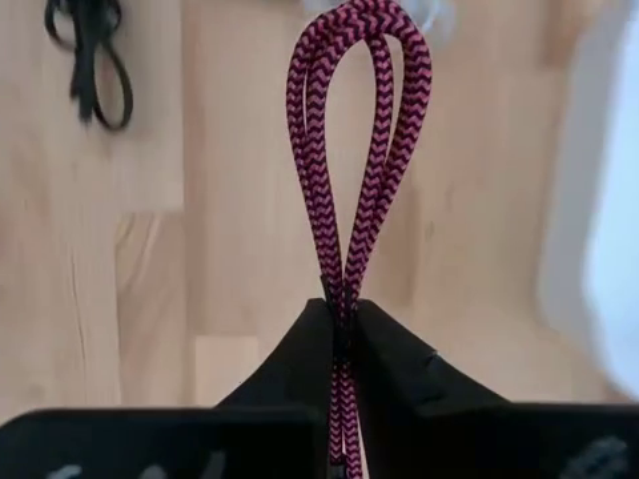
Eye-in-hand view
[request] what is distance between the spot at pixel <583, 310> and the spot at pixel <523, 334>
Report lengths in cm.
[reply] roughly 3.5cm
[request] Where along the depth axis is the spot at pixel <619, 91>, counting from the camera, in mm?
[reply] roughly 241mm
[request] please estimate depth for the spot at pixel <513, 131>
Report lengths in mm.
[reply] roughly 249mm
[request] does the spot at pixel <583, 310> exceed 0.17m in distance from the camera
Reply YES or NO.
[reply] YES
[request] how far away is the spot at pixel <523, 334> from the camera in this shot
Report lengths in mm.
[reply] roughly 253mm
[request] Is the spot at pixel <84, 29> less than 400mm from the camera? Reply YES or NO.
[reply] YES
